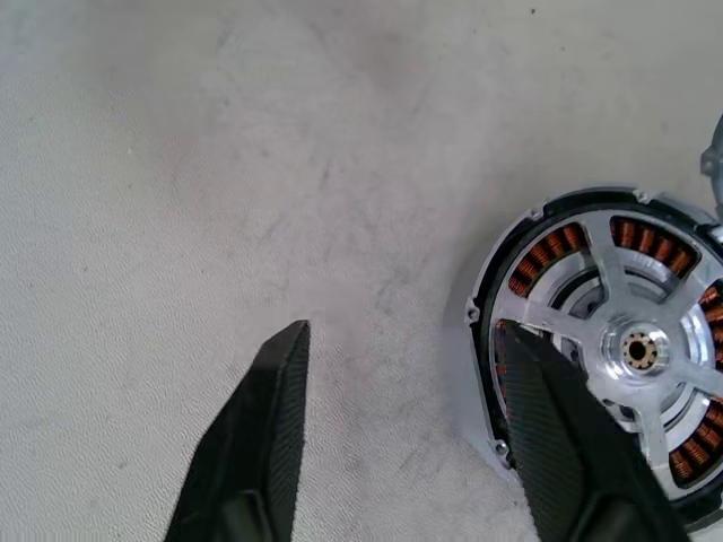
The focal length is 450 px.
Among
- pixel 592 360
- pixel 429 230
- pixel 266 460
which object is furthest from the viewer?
pixel 429 230

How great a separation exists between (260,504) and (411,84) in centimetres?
14.1

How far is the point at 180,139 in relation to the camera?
0.14 meters

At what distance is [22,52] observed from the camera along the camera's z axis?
142 millimetres

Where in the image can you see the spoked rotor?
[633,351]

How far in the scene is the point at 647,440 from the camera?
109 millimetres

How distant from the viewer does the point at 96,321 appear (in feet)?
0.43

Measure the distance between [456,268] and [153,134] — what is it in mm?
108

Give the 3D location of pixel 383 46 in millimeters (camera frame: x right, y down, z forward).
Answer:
(9, -79, 156)

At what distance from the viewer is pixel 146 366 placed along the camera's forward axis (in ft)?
0.42

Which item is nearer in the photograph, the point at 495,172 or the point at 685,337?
the point at 685,337

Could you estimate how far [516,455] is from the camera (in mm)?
93

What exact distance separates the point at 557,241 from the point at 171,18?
0.15 m

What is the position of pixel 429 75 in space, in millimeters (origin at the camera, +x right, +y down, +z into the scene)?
(26, -70, 158)

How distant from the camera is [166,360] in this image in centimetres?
13.0

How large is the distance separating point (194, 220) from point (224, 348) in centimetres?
4.1

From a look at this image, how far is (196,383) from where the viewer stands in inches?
5.11
